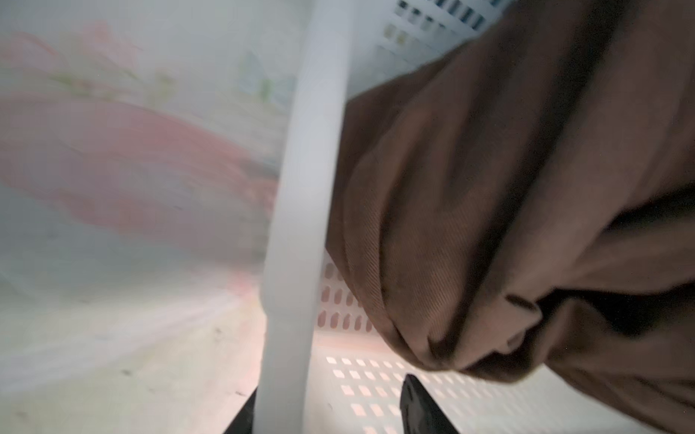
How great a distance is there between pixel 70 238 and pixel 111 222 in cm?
1.9

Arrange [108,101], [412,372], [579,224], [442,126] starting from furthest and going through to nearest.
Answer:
[412,372]
[108,101]
[442,126]
[579,224]

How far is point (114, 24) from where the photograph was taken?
0.156 meters

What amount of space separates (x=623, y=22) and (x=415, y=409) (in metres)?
0.120

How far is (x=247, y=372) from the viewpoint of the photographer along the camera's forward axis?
0.151 meters

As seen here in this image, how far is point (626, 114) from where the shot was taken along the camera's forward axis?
0.249 ft

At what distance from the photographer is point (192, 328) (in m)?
0.143

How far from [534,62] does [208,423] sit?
22.3 centimetres

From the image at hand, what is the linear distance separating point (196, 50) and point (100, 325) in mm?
167

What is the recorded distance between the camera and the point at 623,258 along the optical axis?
0.286ft

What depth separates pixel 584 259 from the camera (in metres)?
0.091

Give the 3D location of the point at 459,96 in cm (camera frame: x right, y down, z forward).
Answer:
(4.4, -4.4, 10.5)

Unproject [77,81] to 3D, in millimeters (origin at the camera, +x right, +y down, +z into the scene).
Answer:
(-152, -71, 143)

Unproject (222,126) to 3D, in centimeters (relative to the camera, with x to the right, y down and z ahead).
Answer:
(-8.4, -5.6, 17.1)

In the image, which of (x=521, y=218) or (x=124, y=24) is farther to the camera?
(x=124, y=24)

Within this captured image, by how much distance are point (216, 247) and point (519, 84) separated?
169 mm

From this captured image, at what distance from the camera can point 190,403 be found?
0.447 feet

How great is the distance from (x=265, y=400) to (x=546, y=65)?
129mm

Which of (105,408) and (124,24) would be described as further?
(124,24)

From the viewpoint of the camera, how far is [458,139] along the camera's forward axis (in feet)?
0.339

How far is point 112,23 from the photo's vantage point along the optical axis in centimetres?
15.5

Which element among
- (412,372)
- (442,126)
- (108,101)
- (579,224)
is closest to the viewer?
(579,224)

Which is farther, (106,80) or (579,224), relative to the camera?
(106,80)
